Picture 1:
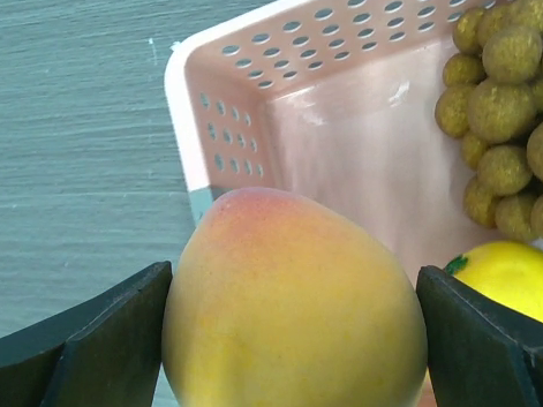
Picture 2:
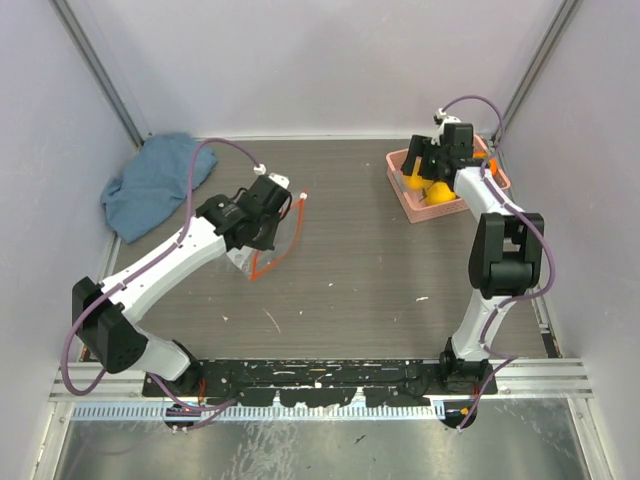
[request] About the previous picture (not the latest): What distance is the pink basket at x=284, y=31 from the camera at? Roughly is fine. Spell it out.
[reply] eight inches
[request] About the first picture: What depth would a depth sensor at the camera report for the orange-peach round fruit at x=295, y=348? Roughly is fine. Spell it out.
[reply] four inches
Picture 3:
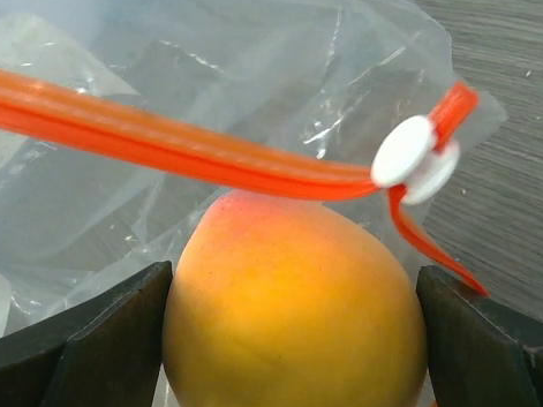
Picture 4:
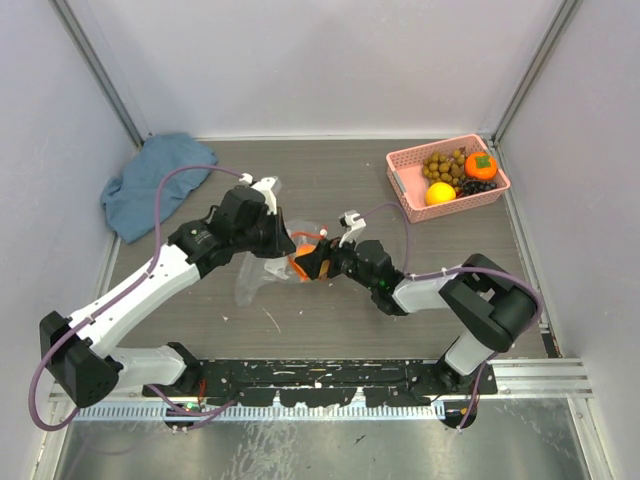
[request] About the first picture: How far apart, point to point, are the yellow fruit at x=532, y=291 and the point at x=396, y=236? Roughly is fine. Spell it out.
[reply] three inches
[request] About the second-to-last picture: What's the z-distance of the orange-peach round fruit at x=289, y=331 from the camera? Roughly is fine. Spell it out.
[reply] four inches
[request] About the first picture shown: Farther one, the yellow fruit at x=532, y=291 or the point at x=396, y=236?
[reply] the point at x=396, y=236
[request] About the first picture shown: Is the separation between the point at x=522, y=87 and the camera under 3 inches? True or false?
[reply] false
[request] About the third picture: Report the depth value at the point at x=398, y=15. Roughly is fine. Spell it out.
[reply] twelve inches
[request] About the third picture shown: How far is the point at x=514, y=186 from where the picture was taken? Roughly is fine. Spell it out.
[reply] eight inches
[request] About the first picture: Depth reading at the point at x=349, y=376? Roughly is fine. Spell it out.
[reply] four inches
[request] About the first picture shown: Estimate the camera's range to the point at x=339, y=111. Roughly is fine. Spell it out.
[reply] ten inches
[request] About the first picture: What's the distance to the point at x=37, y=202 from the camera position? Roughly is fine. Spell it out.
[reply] thirteen inches
